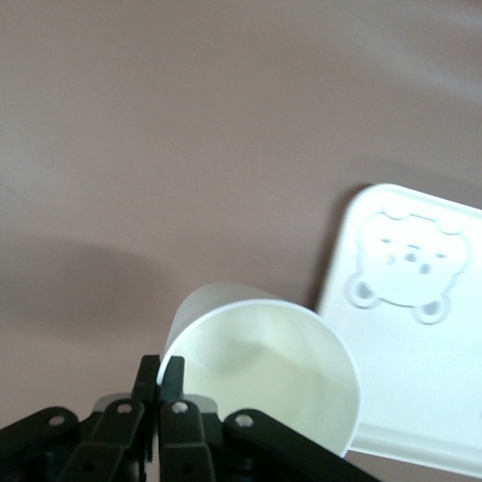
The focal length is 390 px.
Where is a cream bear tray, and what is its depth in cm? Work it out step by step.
Position in the image: (414, 293)
Endpoints: (410, 190), (410, 461)
Size in the image = 461 - 190 = 271 px
Real size ≈ 23.3 cm
Depth = focal length · real size / size in the image = 390 · 23.3 / 271 = 33.5 cm
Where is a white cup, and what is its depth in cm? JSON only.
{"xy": [257, 350], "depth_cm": 20.6}
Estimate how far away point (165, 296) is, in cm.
31.2
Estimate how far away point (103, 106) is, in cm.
29.6
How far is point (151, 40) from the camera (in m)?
0.295
